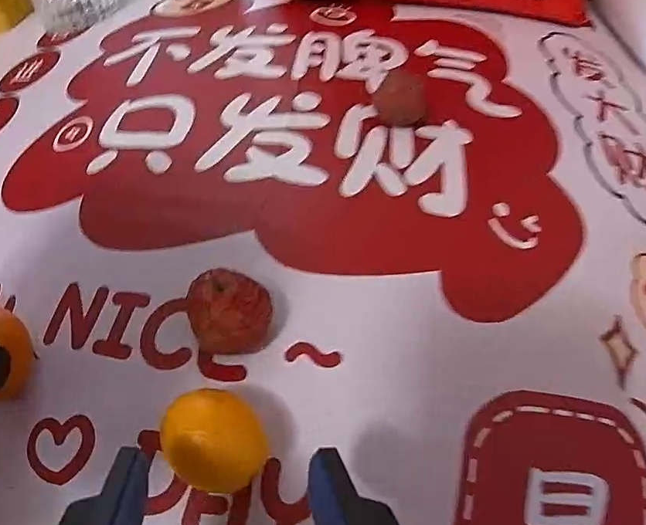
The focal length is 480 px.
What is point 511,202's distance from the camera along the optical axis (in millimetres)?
228

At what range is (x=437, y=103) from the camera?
273 millimetres

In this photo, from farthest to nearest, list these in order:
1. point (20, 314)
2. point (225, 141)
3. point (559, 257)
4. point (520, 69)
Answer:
1. point (520, 69)
2. point (225, 141)
3. point (559, 257)
4. point (20, 314)

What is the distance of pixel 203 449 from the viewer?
0.132 metres

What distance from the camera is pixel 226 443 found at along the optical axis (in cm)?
13.3

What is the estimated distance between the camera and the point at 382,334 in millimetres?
184

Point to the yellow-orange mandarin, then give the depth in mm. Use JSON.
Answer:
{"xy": [215, 439], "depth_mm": 133}

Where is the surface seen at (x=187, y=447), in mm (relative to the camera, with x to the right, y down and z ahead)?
(-40, 56, 132)

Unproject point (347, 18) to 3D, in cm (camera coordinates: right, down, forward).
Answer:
(2.7, -19.4, 33.9)

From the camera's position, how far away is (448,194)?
0.750 ft

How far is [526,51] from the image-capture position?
326 millimetres

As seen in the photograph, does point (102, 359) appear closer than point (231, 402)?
No

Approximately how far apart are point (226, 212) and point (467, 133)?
144mm

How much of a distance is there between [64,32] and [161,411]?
0.379 m

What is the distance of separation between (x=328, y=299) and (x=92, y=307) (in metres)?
0.103

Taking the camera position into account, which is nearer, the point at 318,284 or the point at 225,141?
the point at 318,284

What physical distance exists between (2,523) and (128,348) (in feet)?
0.298

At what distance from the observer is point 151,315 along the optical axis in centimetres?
18.6
